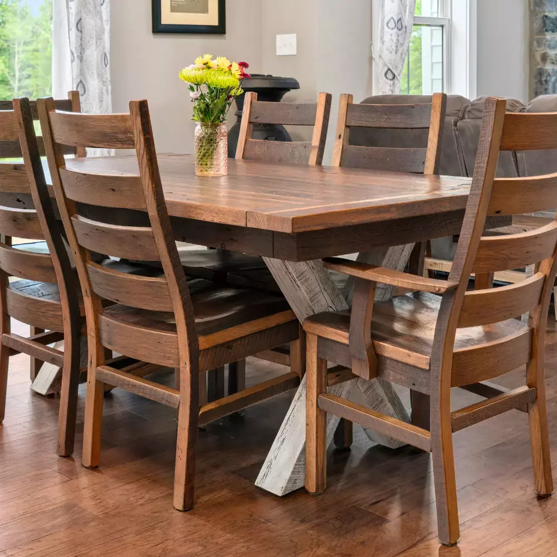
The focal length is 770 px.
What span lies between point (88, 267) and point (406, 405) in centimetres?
117

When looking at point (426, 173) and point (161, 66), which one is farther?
point (161, 66)

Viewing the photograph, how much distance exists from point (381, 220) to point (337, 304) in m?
0.40

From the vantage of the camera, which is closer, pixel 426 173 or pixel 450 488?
pixel 450 488

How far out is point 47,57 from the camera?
4785mm

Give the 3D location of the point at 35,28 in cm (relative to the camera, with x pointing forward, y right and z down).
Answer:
(470, -149, -153)

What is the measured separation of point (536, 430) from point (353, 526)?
0.52 m

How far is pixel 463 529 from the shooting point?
1.76 m

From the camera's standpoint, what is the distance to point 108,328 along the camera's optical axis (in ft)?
6.48

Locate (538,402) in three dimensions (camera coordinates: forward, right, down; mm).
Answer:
(1887, 638, 306)

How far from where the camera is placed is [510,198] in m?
1.59

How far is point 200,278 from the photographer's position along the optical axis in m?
2.38

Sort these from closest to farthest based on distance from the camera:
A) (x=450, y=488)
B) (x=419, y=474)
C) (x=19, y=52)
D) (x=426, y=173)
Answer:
(x=450, y=488) → (x=419, y=474) → (x=426, y=173) → (x=19, y=52)

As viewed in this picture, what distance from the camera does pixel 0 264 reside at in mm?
2303

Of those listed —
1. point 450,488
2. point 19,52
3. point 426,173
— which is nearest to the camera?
point 450,488

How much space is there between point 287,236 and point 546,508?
0.93m

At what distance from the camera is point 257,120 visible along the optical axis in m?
3.09

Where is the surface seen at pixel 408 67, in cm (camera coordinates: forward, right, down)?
(598, 101, -165)

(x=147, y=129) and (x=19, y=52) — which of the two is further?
(x=19, y=52)

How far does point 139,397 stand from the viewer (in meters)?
2.67

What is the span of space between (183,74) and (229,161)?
73cm

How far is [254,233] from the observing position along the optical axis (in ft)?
5.50

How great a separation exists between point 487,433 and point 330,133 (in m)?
3.29
